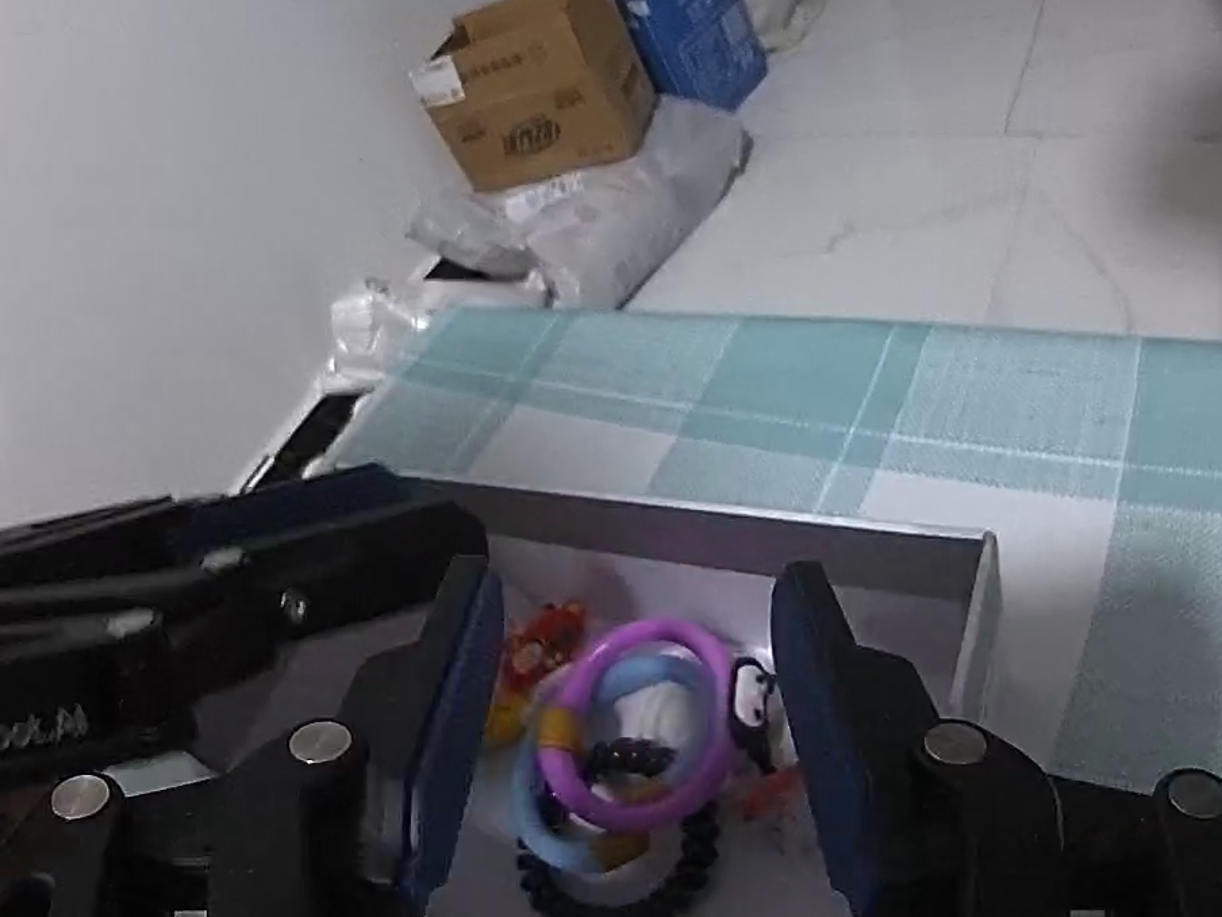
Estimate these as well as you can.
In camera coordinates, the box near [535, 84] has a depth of 104.1 cm.
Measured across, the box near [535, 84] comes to 29.6 cm.
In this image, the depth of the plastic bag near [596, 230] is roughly 103.4 cm.
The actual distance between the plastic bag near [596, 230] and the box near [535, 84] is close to 21.4 cm.
